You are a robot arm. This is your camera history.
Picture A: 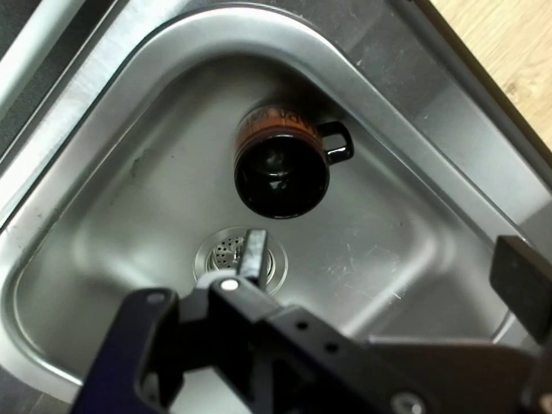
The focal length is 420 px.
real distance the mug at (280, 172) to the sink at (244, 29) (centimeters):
16.6
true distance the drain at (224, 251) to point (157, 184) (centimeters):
12.1
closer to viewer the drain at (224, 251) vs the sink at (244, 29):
sink
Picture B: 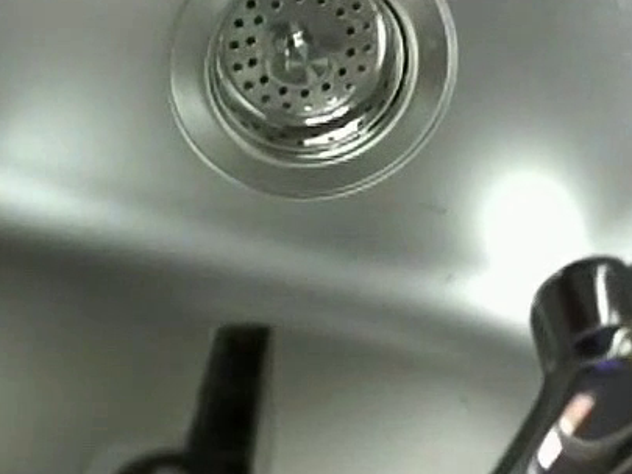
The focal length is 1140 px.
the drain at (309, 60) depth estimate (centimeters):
48.8
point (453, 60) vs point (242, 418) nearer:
point (242, 418)
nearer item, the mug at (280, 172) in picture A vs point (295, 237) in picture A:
mug at (280, 172) in picture A
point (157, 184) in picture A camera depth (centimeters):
49.8
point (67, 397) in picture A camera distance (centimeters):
41.1
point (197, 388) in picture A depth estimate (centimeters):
57.1
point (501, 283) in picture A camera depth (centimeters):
14.9
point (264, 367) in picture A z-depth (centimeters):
9.8
